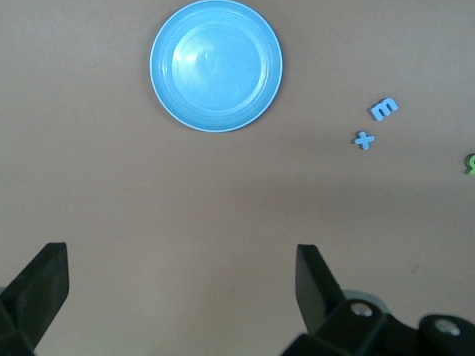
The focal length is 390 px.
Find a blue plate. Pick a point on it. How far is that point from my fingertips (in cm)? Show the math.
Where the fingertips would meet: at (181, 266), depth ≈ 16.4 cm
Blue plate: at (215, 58), depth ≈ 59.8 cm
Ahead = object depth - fingertip depth = 59.8 - 16.4 = 43.4 cm
Right of the fingertips ≈ 2.5 cm
Down from the fingertips ≈ -15.7 cm
Distance = sqrt(ahead^2 + right^2 + down^2) = sqrt(43.4^2 + 2.5^2 + (-15.7)^2) = 46.2 cm
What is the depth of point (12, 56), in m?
0.615
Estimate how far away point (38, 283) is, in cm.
12.4
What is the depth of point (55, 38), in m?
0.611
